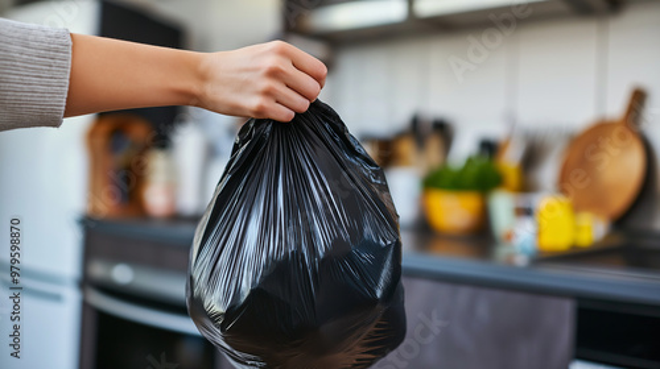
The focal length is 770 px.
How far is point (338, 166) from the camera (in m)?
1.017
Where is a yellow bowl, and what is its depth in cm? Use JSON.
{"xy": [454, 211], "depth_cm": 185.3}
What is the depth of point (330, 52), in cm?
221.7
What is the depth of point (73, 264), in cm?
212.3
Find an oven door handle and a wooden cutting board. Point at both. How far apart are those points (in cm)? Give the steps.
Oven door handle: at (140, 312), depth ≈ 184.7 cm
Wooden cutting board: at (607, 164), depth ≈ 176.6 cm
Gap across the image ≈ 114.3 cm
Depth gap = 184.7 − 176.6 = 8.1 cm
Straight-line distance = √(gap across the image² + depth gap²) = √(114.3² + 8.1²) = 114.6 cm
